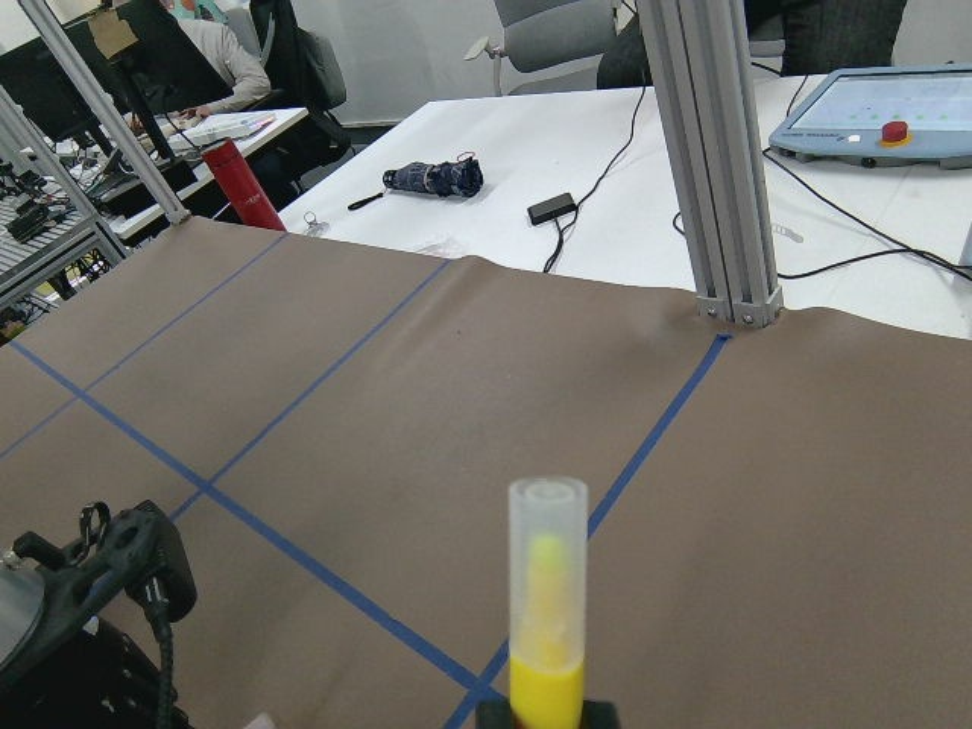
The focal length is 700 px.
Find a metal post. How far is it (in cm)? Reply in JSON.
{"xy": [696, 46], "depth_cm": 47.1}
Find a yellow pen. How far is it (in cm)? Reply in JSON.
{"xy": [549, 508], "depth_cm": 14.0}
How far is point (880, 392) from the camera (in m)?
0.51
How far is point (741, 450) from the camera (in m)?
0.52
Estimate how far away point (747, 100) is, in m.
0.49
